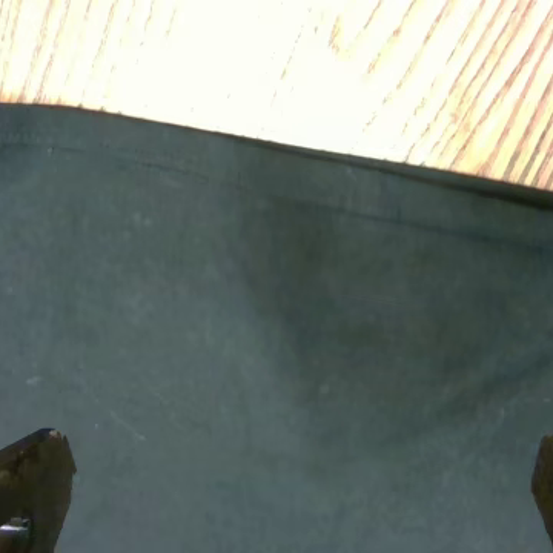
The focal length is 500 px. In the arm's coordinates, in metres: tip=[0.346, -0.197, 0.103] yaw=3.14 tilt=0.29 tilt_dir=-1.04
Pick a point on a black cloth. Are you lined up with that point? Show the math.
Black cloth: pixel (304, 329)
Spot straight below the gripper: (345, 313)
Offset right in the picture ≈ -0.017 m
Offset up in the picture ≈ -0.007 m
Picture right, in the arm's axes = (cos(yaw), sin(yaw)) = (cos(3.14), sin(3.14)) = (-1.000, 0.002)
Picture up, in the arm's axes = (-sin(yaw), cos(yaw)) = (-0.002, -1.000)
Move = offset right · picture right + offset up · picture up = -0.017 · (-1.000, 0.002) + (-0.007) · (-0.002, -1.000) = (0.017, 0.007) m
New position = tip + move = (0.346, -0.197) + (0.017, 0.007) = (0.363, -0.190) m
Length of the move = √(0.017² + 0.007²) = 0.018 m
Lined up (within 0.02 m)? 0.018 < 0.02, so yes
